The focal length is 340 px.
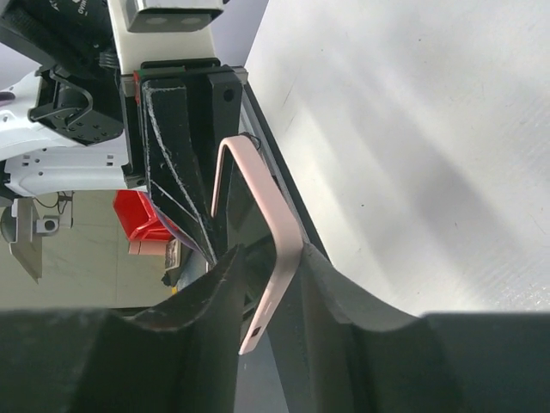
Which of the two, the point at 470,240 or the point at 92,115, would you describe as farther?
the point at 92,115

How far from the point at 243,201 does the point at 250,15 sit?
617mm

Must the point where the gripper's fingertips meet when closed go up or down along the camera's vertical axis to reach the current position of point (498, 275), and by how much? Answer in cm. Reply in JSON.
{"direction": "down", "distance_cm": 2.4}

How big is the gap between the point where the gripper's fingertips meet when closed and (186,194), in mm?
89

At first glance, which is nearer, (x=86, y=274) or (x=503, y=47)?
(x=503, y=47)

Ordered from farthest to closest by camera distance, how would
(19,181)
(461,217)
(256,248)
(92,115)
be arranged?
(19,181) > (92,115) > (461,217) > (256,248)

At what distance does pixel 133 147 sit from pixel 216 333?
19.0 centimetres

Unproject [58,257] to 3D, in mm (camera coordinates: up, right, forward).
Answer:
(-352, -1642, 2512)

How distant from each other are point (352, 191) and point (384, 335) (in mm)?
310

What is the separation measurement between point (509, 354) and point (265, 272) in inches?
5.14

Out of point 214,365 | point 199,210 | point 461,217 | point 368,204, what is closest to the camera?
point 214,365

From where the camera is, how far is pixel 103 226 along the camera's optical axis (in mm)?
2816

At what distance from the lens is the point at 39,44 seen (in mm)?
222

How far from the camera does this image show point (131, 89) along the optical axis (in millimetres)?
194

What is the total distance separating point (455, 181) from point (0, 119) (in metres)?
0.397

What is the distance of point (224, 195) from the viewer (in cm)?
19.6

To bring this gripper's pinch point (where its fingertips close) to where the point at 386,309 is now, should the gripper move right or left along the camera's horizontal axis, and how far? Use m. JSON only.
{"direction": "right", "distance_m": 0.027}

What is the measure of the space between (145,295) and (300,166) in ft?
8.129

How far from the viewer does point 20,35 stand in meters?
0.215

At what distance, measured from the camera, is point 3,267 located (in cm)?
230.8

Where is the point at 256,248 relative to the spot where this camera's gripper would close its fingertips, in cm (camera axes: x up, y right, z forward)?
(-0.1, -0.8, 1.5)

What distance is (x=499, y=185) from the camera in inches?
8.59

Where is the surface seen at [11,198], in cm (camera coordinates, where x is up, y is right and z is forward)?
(1.7, -34.2, 43.0)

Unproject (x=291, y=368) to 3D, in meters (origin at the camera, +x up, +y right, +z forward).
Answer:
(-0.189, 0.019, 0.400)

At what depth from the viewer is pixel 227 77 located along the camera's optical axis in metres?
0.202

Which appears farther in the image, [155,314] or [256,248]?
[256,248]

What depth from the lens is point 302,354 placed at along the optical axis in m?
0.382
